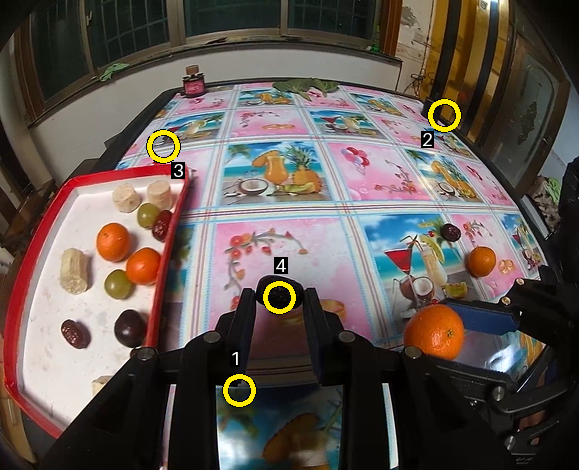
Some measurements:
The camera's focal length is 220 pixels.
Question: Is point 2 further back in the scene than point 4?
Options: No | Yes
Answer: Yes

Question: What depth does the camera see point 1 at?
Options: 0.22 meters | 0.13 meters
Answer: 0.13 meters

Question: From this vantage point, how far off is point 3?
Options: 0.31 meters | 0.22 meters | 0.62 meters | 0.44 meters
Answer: 0.31 meters

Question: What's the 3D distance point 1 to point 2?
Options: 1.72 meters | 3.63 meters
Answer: 1.72 meters

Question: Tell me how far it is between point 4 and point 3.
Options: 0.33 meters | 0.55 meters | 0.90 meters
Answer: 0.33 meters

